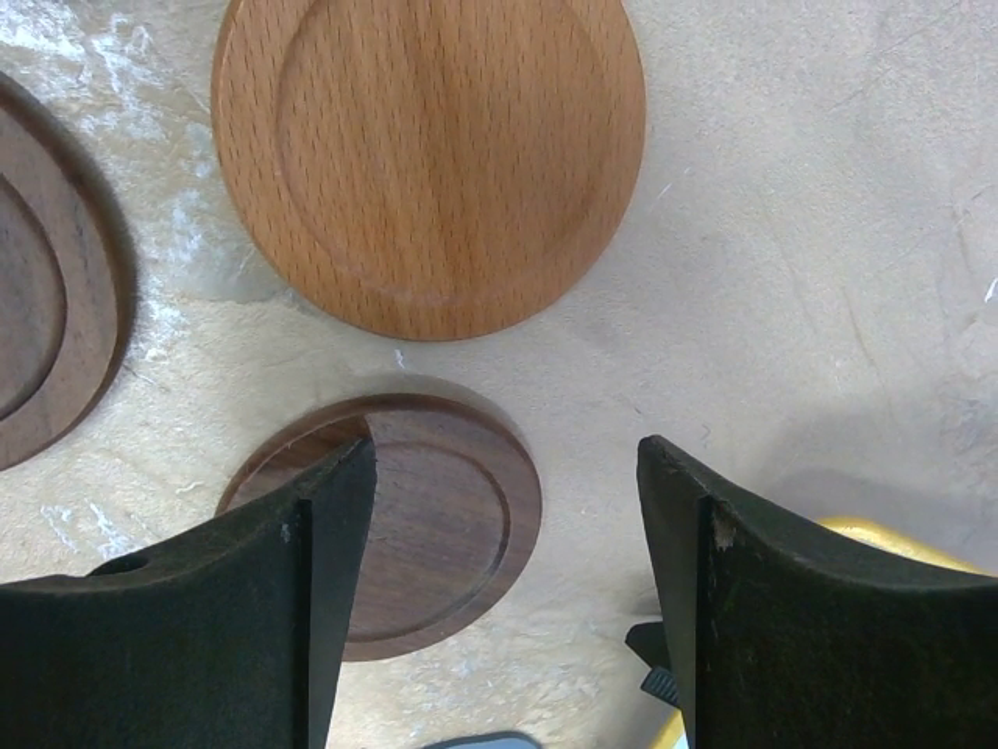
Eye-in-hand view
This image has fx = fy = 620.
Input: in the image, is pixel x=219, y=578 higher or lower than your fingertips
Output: Pixel x=219, y=578 is lower in the image.
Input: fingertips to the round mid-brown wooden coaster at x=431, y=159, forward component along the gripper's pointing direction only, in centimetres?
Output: 3.4 centimetres along the approach axis.
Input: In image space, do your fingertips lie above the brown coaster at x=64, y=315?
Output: No.
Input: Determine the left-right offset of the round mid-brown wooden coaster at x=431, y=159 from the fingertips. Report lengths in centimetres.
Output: I'd say 1.5 centimetres left.
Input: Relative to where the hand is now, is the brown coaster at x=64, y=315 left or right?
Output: That's left.
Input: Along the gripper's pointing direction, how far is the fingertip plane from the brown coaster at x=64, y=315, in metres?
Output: 0.006 metres in the pointing direction.
